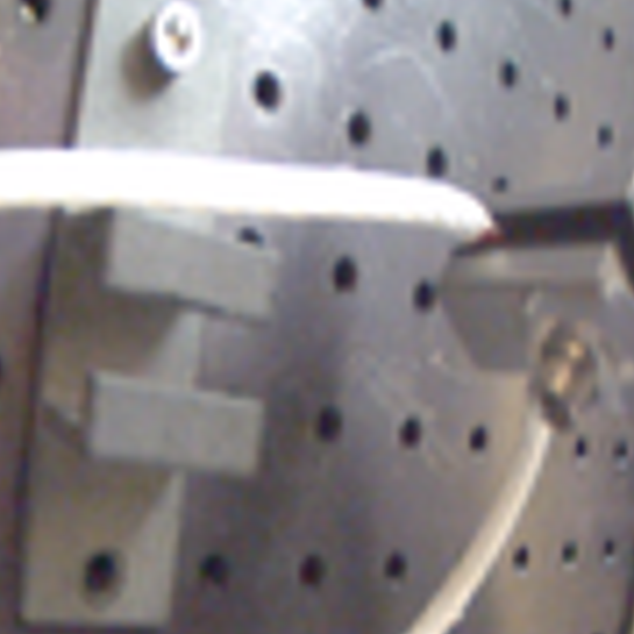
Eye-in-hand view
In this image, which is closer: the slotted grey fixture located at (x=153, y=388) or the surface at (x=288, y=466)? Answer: slotted grey fixture located at (x=153, y=388)
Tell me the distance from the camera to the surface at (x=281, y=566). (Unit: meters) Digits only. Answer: 0.156
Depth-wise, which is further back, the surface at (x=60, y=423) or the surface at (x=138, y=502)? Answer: surface at (x=138, y=502)
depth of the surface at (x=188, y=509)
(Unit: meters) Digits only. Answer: 0.142
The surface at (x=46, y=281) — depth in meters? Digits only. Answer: 0.122
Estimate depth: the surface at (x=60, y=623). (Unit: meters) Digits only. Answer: 0.127
